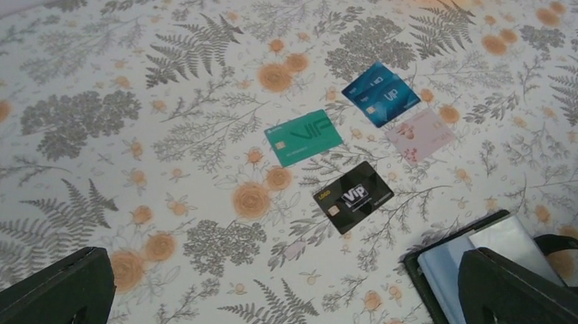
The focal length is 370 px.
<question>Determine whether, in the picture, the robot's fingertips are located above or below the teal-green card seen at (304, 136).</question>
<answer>The robot's fingertips appear below the teal-green card seen at (304, 136) in the picture.</answer>
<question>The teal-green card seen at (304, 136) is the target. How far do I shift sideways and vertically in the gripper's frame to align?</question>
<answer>The alignment correction needed for the teal-green card seen at (304, 136) in the tool frame is 0.9 inches to the right and 4.9 inches down.</answer>
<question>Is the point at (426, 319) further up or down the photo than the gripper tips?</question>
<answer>In the photo, the point at (426, 319) appears further down.</answer>
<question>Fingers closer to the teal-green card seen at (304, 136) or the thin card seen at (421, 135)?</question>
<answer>Of the two candidates, the thin card seen at (421, 135) and the teal-green card seen at (304, 136), the one nearest the TCP is the teal-green card.</answer>
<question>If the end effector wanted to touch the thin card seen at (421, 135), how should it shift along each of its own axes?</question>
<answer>The TCP reaches the thin card seen at (421, 135) after a tool-frame translation of 7.0 inches to the right, 5.2 inches down and 14.5 inches forward.</answer>
